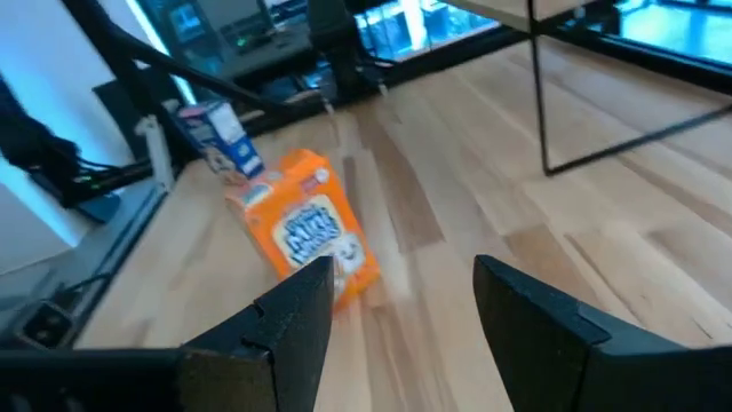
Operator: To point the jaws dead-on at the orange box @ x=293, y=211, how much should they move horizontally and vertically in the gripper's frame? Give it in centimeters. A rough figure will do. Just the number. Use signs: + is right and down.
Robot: -7, 4
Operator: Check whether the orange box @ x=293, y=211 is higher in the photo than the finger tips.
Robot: yes
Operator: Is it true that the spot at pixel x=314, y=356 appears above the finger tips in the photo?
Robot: no
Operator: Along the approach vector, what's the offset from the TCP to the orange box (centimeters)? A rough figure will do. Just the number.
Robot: 15
